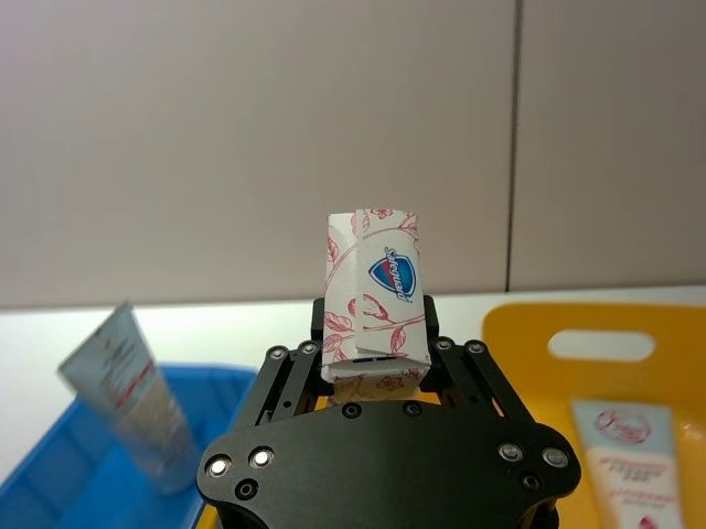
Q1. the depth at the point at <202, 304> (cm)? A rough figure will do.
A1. Somewhere near 63 cm.

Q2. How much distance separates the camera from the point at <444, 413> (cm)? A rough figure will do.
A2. Maybe 12 cm.

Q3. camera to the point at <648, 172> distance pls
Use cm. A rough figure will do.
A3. Depth: 45 cm.

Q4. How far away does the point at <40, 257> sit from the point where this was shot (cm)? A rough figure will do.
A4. That's 62 cm.

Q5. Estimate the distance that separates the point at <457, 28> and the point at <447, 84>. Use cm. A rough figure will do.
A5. ~5 cm

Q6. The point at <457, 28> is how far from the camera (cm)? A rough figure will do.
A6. Somewhere near 40 cm.

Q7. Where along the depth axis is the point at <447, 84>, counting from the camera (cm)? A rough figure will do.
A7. It's about 43 cm away.

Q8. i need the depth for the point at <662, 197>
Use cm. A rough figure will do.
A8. That's 46 cm.

